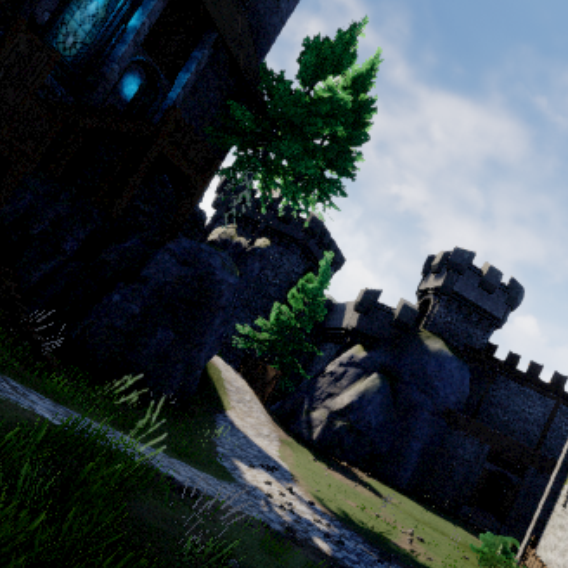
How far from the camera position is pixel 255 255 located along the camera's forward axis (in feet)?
92.8

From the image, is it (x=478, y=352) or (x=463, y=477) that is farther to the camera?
(x=478, y=352)

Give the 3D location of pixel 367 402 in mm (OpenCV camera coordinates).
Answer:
(5326, 7487, 33909)

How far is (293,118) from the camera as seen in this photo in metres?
24.5

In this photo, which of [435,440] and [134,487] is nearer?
[134,487]

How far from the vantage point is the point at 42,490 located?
5609 millimetres

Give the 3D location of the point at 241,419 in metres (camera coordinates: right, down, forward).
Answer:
(-1.88, 6.60, 27.06)

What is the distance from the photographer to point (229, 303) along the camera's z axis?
22.7 metres

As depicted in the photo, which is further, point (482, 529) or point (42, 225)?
point (482, 529)

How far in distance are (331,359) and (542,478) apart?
56.0 ft

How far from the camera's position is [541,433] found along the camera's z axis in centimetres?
3842

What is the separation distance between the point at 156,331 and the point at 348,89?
17850 mm

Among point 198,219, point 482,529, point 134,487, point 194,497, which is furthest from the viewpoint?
point 482,529

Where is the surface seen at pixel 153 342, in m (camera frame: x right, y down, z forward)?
(-4.52, 2.19, 21.20)

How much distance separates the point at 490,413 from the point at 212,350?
26.2 metres

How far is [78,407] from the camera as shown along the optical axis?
1297cm

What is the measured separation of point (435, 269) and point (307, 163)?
2230cm

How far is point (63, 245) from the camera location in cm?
1963

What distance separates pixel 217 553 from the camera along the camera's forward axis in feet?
24.7

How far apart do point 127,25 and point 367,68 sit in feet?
49.8

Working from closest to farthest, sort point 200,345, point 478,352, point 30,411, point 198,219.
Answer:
1. point 30,411
2. point 200,345
3. point 198,219
4. point 478,352

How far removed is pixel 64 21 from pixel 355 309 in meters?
27.4

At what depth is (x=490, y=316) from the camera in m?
40.4
